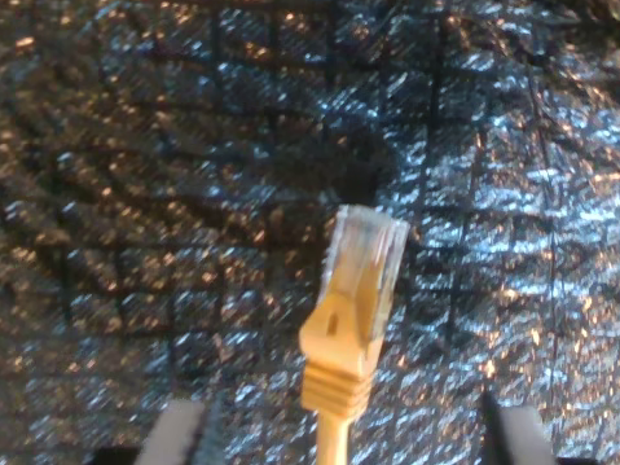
[request] Figure out whether the spot at pixel <425, 31> or the spot at pixel <373, 417> is nearer the camera.
[reply] The closer one is the spot at pixel <425, 31>.
[request] Need depth of the spot at pixel <194, 214> from the camera.
[reply] I'd say 143 millimeters.
[request] Next, the distance between the spot at pixel <108, 153> and the black bubbly mat at <606, 196>.
[reply] Straight line: 91 millimeters.
[request] Using depth, how far is the spot at pixel <373, 417> from the spot at pixel <78, 141>?
[reply] Somewhere around 80 millimeters.
[request] The spot at pixel <194, 214> to the spot at pixel <425, 31>, how far?
[reply] Close to 51 millimeters.
[request] please estimate depth for the spot at pixel <108, 153>
[reply] It's roughly 138 millimeters from the lens.
[request] If I'm looking through this camera, how far away is the spot at pixel <546, 71>?
[reply] 136 millimeters.
